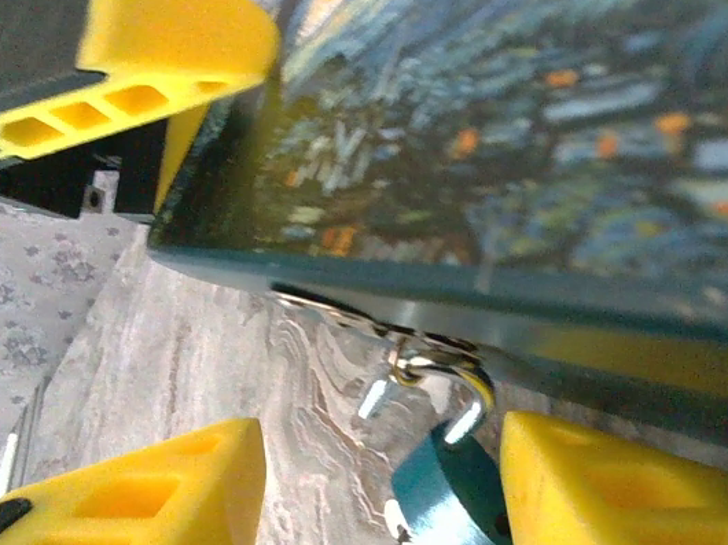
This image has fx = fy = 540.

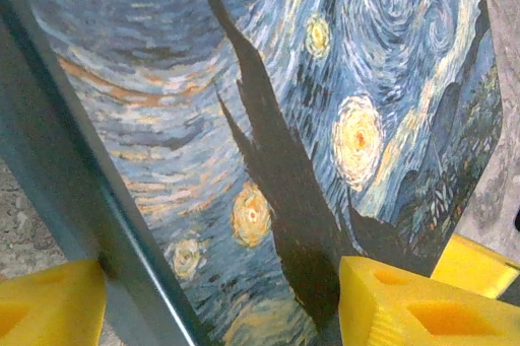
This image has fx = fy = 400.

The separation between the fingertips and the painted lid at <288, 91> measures 4.7 cm.
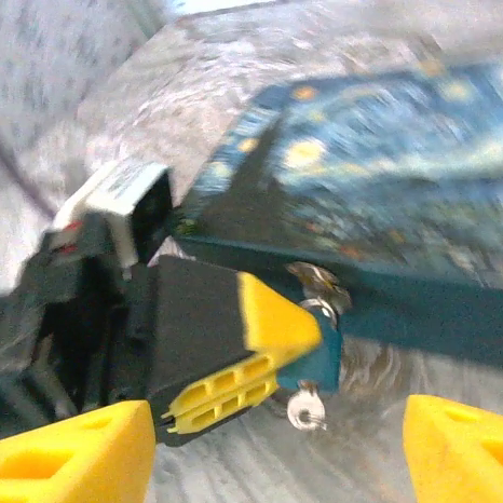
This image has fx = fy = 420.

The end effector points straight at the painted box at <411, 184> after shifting 5.6 cm right and 2.7 cm up.
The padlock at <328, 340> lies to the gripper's right.
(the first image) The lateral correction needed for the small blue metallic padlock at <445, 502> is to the right.
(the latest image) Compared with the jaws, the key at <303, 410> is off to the right.
